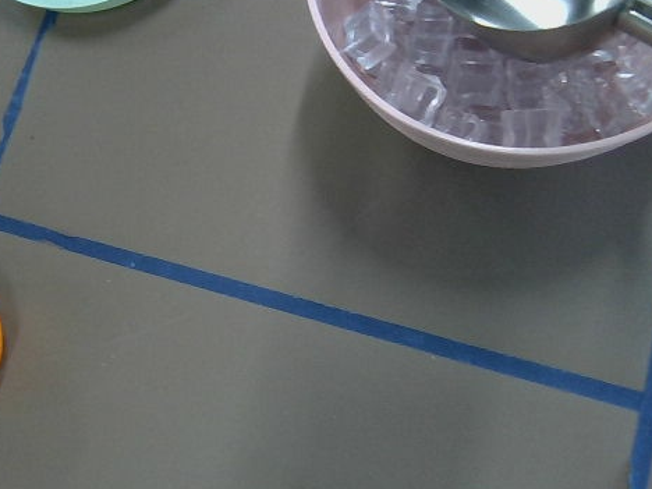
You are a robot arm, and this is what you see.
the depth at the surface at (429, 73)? Roughly 0.332 meters.
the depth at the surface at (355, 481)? Roughly 0.339 meters.
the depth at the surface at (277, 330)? Roughly 0.359 meters.
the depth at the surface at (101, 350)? Roughly 0.370 meters.
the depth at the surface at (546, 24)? Roughly 0.280 meters.
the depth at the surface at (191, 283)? Roughly 0.371 meters.
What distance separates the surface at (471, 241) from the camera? Somewhere near 0.355 meters.
